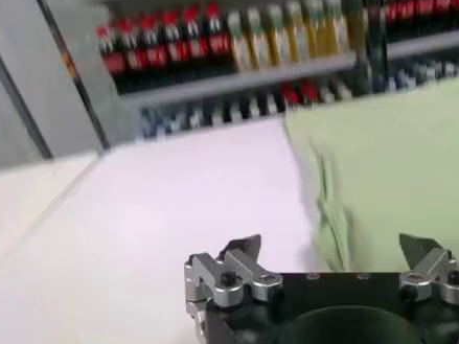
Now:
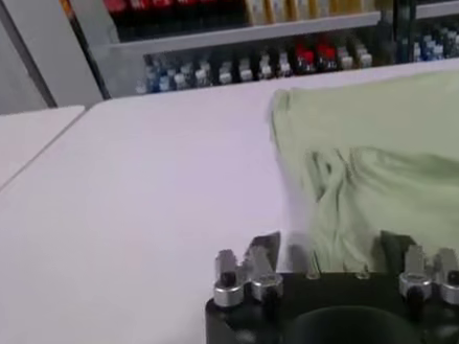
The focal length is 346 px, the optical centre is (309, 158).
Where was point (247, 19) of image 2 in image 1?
[235, 69]
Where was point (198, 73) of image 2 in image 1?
[191, 119]
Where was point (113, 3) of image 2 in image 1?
[113, 64]
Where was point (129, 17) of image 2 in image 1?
[127, 75]
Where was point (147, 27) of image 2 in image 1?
[144, 82]
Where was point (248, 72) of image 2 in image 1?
[238, 114]
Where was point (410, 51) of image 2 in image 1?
[386, 85]
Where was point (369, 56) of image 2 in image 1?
[349, 91]
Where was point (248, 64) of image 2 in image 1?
[238, 107]
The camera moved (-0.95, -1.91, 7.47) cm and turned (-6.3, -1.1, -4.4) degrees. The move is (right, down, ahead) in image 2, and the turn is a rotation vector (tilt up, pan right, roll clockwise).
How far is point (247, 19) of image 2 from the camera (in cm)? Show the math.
Match in image 1: (235, 69)
Lens distortion: small
Without the rotation = (235, 69) rotated by (6.3, 1.1, 4.4) degrees = (248, 22)
Shift in y = 22 − 19 = 3 px, too small to triangulate
Depth ≈ 114.1 cm
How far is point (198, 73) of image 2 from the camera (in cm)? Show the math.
Match in image 1: (191, 119)
Lens distortion: small
Without the rotation = (191, 119) rotated by (6.3, 1.1, 4.4) degrees = (201, 71)
Shift in x = 201 − 198 = 3 px, too small to triangulate
Depth ≈ 120.6 cm
